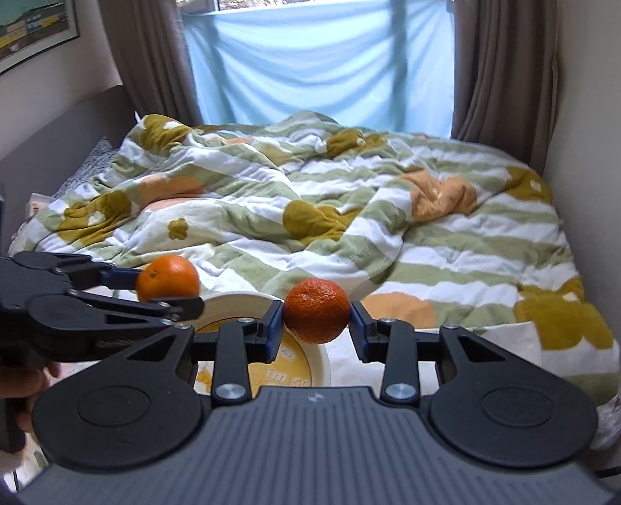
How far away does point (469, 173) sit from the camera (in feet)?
2.522

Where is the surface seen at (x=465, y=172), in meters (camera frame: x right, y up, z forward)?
(0.467, 0.204, 0.795)

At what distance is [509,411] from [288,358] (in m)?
0.254

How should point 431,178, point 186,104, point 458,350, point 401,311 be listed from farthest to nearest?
point 186,104, point 431,178, point 401,311, point 458,350

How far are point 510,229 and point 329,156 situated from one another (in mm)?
630

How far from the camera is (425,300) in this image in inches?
18.76

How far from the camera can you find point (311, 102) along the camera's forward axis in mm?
1298

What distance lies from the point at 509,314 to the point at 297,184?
0.666 meters

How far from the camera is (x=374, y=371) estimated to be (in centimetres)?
26.1

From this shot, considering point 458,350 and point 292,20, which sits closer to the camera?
point 458,350

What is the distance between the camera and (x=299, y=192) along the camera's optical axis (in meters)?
0.821

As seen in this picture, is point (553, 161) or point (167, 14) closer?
point (553, 161)

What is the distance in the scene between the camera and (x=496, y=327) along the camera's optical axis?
26.1 centimetres

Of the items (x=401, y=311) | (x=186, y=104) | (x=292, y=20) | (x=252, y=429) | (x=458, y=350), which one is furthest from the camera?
(x=186, y=104)

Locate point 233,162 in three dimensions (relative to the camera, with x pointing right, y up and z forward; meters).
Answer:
(-0.251, 0.235, 0.854)

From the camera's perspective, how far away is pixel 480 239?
0.617 metres

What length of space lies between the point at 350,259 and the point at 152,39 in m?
1.388

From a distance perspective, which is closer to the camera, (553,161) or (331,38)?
(553,161)

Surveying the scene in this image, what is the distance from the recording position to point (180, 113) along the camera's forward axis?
1.299 m

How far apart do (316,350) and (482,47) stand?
1154 mm

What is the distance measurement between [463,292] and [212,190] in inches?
29.12

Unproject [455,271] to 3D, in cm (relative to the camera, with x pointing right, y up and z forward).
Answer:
(30.1, -7.0, 56.7)

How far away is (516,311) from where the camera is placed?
1.300 ft
